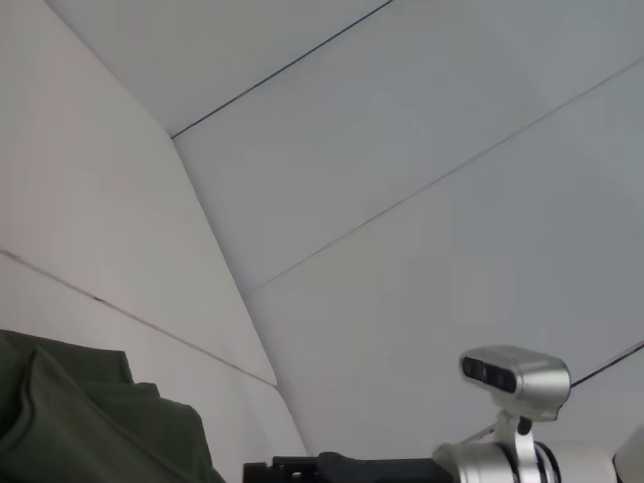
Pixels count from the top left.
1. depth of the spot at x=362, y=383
around 0.942 m
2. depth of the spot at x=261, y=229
around 1.102 m
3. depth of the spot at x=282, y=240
around 1.081 m
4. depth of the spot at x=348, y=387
around 0.946 m
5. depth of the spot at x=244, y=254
around 1.094 m
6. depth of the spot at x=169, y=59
around 1.083 m
